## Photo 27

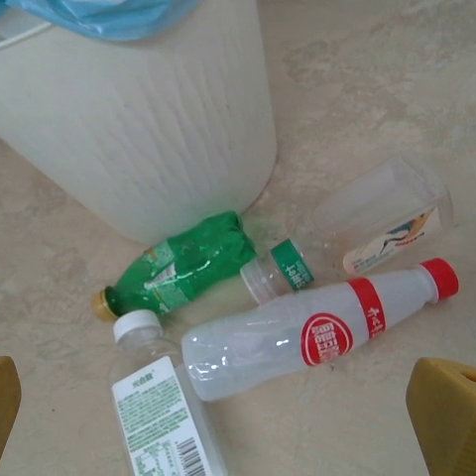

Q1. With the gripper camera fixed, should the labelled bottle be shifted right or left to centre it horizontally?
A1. left

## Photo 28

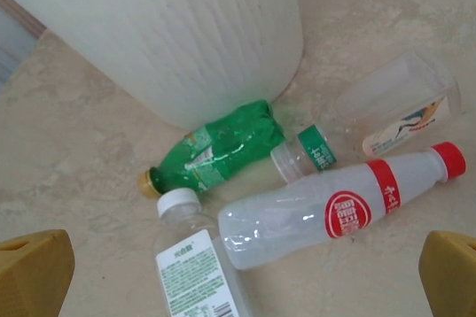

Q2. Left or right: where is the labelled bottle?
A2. right

